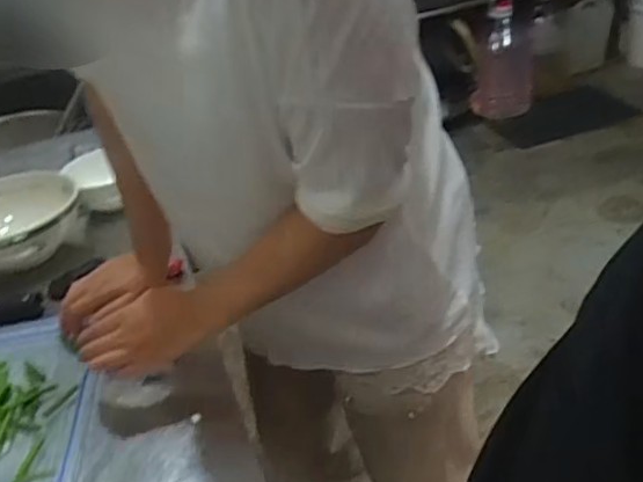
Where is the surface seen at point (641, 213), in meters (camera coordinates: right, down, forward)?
(1.168, -0.099, 2.357)

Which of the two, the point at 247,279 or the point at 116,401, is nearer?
the point at 247,279

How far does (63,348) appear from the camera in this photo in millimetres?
844

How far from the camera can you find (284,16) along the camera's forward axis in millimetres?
427

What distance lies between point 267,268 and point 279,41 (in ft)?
0.74

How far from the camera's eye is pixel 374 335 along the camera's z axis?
2.449 feet

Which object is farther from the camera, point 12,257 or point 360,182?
point 12,257

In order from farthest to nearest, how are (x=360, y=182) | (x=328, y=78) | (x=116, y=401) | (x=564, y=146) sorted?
(x=564, y=146), (x=116, y=401), (x=360, y=182), (x=328, y=78)

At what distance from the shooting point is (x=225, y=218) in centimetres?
72.3

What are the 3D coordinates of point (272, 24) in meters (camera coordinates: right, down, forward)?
(-0.032, -0.143, 0.443)

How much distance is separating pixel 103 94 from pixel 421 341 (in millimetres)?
419

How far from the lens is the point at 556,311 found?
6.424 ft

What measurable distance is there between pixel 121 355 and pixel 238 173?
22.6 cm

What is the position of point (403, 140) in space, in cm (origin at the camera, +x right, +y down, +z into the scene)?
(6.4, -7.8, 51.5)

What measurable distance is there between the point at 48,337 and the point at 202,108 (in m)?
0.44

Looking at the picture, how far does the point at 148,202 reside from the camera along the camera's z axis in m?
0.79

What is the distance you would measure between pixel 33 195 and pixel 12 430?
45.7 centimetres

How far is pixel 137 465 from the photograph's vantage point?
0.68m

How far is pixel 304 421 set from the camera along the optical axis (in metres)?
1.08

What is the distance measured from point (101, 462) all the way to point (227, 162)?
0.33 m

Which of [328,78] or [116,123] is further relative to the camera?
[116,123]

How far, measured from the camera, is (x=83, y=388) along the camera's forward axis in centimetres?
76.6

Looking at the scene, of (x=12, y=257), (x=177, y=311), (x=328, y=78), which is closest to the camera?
(x=328, y=78)
